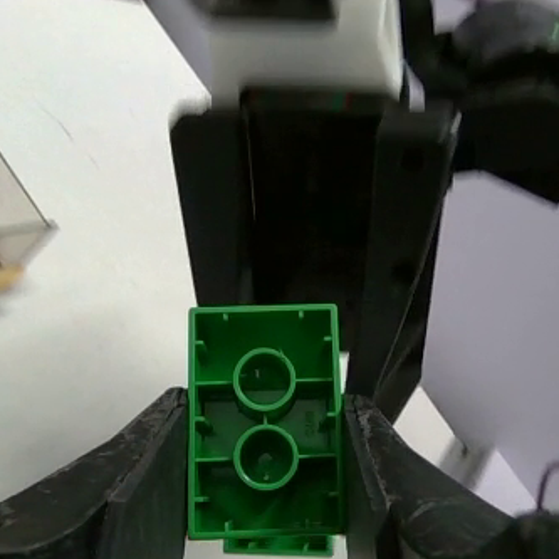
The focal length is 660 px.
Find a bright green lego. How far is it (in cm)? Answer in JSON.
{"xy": [266, 398], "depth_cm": 14.5}
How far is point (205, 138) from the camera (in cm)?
19.2
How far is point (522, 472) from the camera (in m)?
0.839
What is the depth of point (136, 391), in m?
0.483
